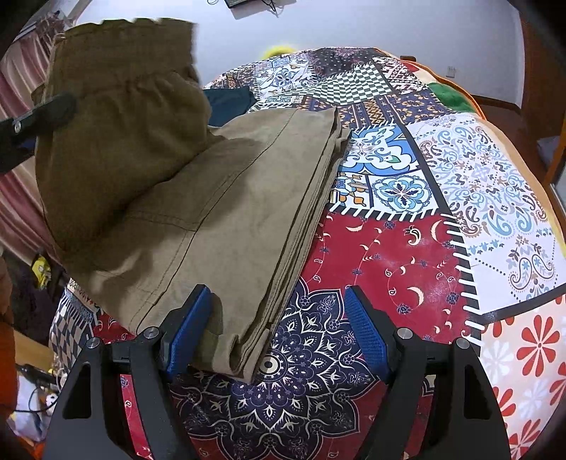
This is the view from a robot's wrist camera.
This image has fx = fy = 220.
distance camera the spot at x=453, y=244
Tell me briefly.

Somewhere near 5 in.

Out of the spot at x=209, y=305 and the spot at x=293, y=67, which is closer in? Tell me briefly.

The spot at x=209, y=305 is nearer.

Which is the far one, the spot at x=188, y=275 or the spot at x=296, y=203? Tell me briefly.

I'd go with the spot at x=296, y=203.

Tell me the distance from the camera to the spot at x=321, y=267. Tell me briefly.

The camera is 6 in from the spot at x=321, y=267.

Taking depth into account, what's the distance between the spot at x=209, y=305 and the spot at x=188, y=275? Tell me briefly.

It's about 1 in.

Camera distance of the spot at x=150, y=218? Tell me briefly.

I'd estimate 6 in.

